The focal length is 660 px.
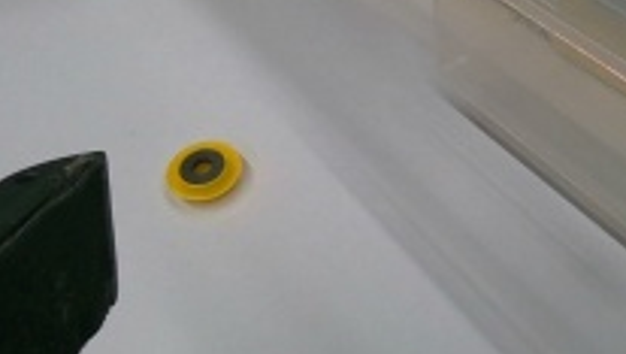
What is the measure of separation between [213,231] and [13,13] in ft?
0.61

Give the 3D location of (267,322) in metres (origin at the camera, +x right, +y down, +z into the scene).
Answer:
(-0.014, 0.047, 0.222)

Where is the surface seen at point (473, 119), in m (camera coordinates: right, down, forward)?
(0.067, -0.024, 0.269)

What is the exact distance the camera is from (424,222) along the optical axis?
9.45 inches

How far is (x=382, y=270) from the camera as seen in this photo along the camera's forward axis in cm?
23.0

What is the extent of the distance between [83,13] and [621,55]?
0.28m

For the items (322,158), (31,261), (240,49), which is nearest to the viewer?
(31,261)

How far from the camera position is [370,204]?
248 mm

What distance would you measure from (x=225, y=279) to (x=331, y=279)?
0.121ft

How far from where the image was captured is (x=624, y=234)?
0.748 feet

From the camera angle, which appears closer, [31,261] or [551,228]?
[31,261]

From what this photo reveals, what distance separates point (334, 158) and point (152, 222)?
0.240ft

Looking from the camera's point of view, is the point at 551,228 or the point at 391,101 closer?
the point at 551,228

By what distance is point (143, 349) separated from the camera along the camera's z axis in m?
0.22

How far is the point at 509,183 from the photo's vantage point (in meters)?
0.25

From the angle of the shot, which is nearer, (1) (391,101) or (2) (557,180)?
(2) (557,180)

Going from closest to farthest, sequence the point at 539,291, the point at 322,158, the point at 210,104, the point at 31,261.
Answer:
the point at 31,261 < the point at 539,291 < the point at 322,158 < the point at 210,104

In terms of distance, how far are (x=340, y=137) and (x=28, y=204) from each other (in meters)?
0.20

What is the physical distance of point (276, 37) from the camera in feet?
1.04

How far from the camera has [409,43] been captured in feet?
1.00

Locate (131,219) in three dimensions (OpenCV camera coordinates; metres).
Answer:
(-0.068, 0.015, 0.255)

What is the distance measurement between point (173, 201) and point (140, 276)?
3.3 centimetres

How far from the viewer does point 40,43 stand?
1.079 ft
